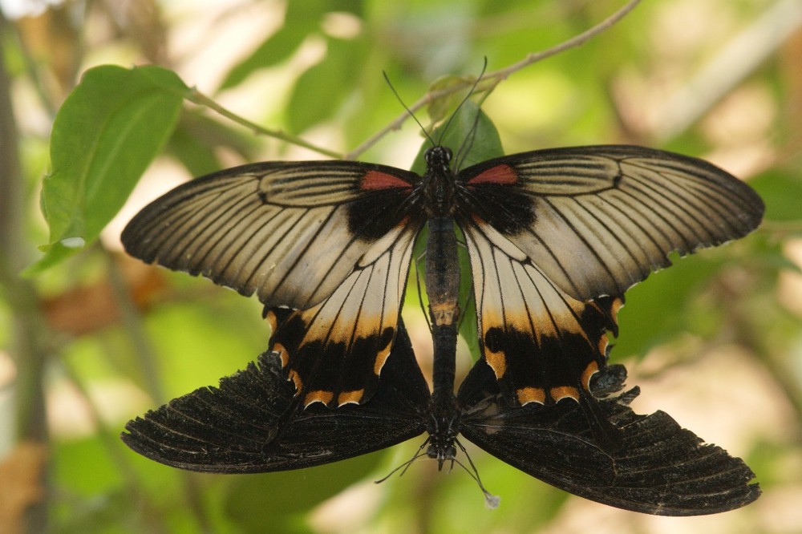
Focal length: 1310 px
Ignore everything else; how wide is the green leaf near (479, 151)? Answer in cm. Reply in plain English. 1.8cm, roughly.
How long is the mating butterfly pair, measured along its longest visible side? Answer in cm. Reply in plain English. Estimated 12.2cm.
Work out how long the green leaf near (479, 151) is. Answer in cm. Reply in plain English. It comes to about 5.1cm.
